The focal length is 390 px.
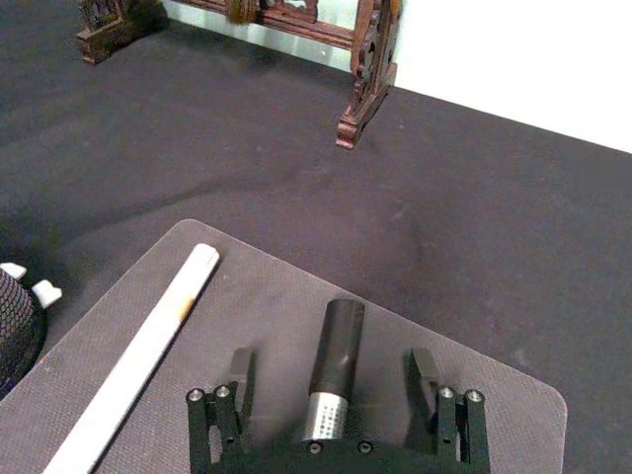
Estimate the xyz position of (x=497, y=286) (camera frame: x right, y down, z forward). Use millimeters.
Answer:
(104, 28, 219)

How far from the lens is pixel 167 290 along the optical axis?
0.21m

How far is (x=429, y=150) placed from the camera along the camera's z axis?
290 millimetres

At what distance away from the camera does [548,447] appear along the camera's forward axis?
169mm

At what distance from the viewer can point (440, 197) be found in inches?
10.25

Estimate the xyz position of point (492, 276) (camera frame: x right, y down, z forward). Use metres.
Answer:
(0.103, 0.022, 0.223)

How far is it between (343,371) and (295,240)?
91mm

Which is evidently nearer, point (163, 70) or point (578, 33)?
point (578, 33)

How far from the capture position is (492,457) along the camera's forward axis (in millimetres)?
166

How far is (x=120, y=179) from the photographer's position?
0.26 metres

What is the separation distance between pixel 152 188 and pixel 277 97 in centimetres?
13.3

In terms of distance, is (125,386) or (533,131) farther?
(533,131)

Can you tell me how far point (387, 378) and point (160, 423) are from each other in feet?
0.34

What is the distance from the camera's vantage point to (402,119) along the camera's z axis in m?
0.31

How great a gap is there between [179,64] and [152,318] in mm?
262

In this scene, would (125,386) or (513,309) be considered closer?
(125,386)

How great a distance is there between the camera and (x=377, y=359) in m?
0.19
